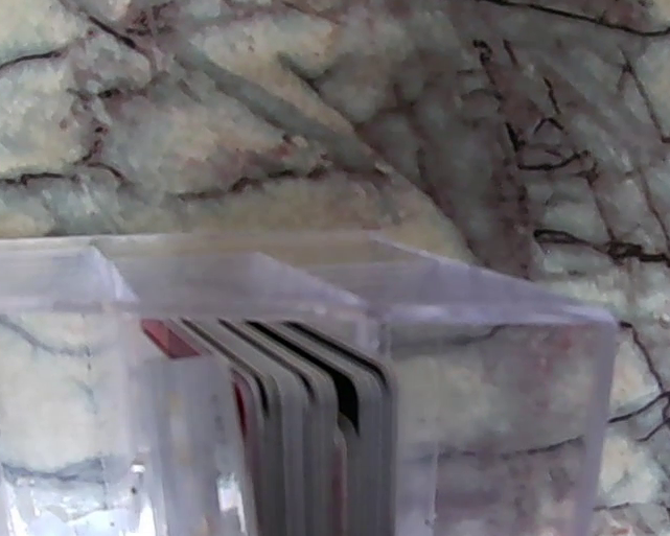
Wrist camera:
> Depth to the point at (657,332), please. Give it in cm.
16.2cm
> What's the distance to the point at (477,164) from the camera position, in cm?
14.9cm
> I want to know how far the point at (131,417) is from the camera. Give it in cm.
15.1cm
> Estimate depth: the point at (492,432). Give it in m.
0.159m
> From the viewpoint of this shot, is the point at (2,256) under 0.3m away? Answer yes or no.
Yes
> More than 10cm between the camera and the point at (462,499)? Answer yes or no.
Yes
